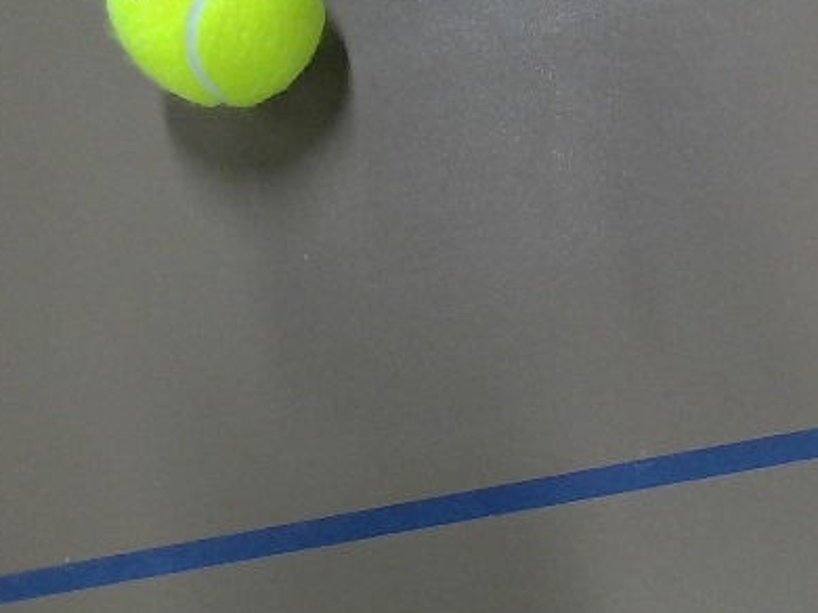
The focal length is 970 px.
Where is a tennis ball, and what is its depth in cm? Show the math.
Location: (217, 13)
Edges: (112, 20), (324, 20)
Apparent size = 324 - 112 = 212 px
Actual size: about 6.4 cm
Distance from the camera = focal length * actual size / apparent size = 970 * 6.4 / 212 = 29.3 cm
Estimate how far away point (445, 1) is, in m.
0.341
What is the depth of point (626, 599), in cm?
33.5
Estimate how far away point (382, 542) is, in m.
0.342
